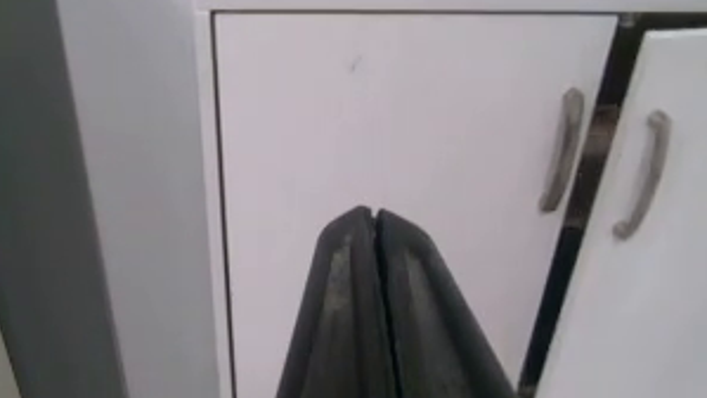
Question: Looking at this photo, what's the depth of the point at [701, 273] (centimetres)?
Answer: 58.9

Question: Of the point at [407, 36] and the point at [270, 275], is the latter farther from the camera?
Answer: yes

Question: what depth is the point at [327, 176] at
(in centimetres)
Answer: 51.9

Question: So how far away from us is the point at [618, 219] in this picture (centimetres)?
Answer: 55.3

